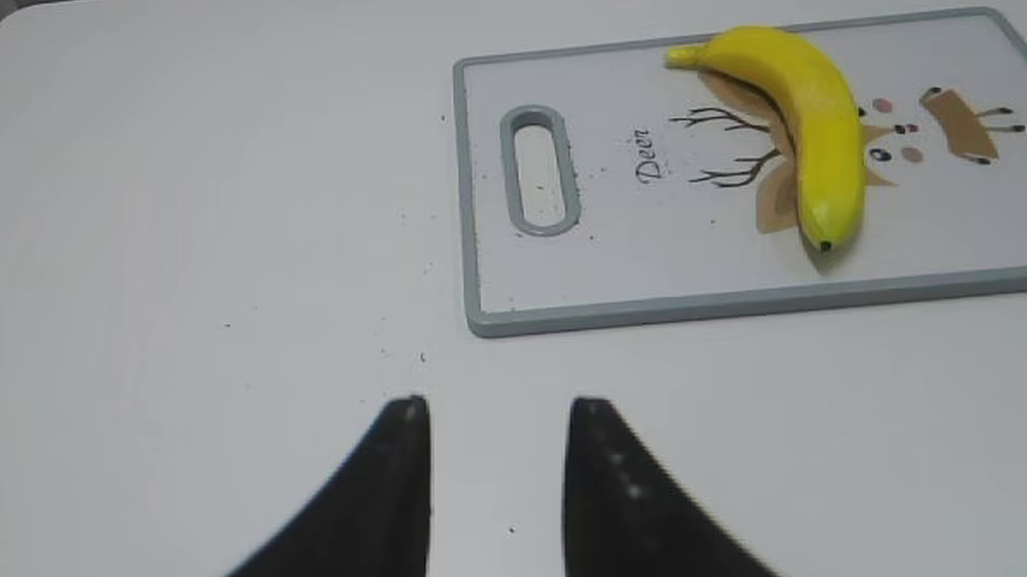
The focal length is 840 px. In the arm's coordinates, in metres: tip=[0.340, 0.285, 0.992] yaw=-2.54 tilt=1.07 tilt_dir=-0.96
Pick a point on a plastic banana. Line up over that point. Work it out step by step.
Plastic banana: pixel (806, 126)
Spot straight below the gripper: below the image
Offset right in the image ~ 0.166 m
Offset up in the image ~ 0.285 m
Image right, in the arm's axes = (cos(yaw), sin(yaw)) = (cos(-2.54), sin(-2.54)) = (-0.824, -0.566)
Image up, in the arm's axes = (-sin(yaw), cos(yaw)) = (0.566, -0.824)
Move = offset right * image right + offset up * image up = 0.166 * (-0.824, -0.566) + 0.285 * (0.566, -0.824) = (0.025, -0.329) m
Target = tip + move = (0.340, 0.285) + (0.025, -0.329) = (0.365, -0.044) m
Length of the move = sqrt(0.025**2 + (-0.329)**2) = 0.330 m
Already lined up (within 0.02 m)? 0.330 >= 0.02, so no
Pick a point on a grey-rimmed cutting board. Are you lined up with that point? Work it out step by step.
Grey-rimmed cutting board: pixel (615, 311)
Spot straight below the gripper: below the image
Offset right in the image ~ 0.061 m
Offset up in the image ~ 0.189 m
Image right, in the arm's axes = (cos(yaw), sin(yaw)) = (cos(-2.54), sin(-2.54)) = (-0.824, -0.566)
Image up, in the arm's axes = (-sin(yaw), cos(yaw)) = (0.566, -0.824)
Move = offset right * image right + offset up * image up = 0.061 * (-0.824, -0.566) + 0.189 * (0.566, -0.824) = (0.057, -0.190) m
Target = tip + move = (0.340, 0.285) + (0.057, -0.190) = (0.397, 0.095) m
Length of the move = sqrt(0.057**2 + (-0.190)**2) = 0.198 m
Lined up (within 0.02 m)? 0.198 >= 0.02, so no
